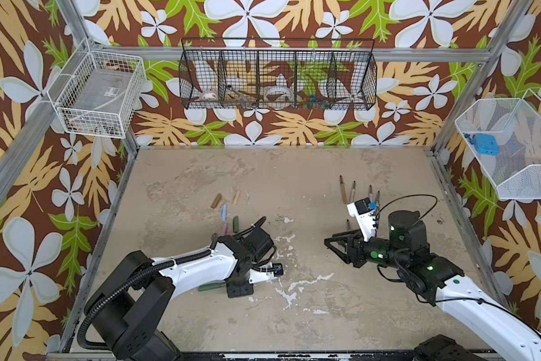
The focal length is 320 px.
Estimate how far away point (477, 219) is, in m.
1.049
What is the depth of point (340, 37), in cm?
92.6
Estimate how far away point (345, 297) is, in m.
0.872
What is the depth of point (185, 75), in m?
0.984
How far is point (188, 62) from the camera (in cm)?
94.5
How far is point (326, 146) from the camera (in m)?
1.267
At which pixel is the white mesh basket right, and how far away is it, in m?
(520, 146), 0.848 m
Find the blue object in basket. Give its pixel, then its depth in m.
(484, 144), 0.871 m
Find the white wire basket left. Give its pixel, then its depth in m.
(100, 93), 0.873 m
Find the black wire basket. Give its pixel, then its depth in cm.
(278, 74), 100.8 cm
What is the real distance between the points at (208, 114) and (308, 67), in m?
0.398
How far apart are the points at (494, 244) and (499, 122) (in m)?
0.363
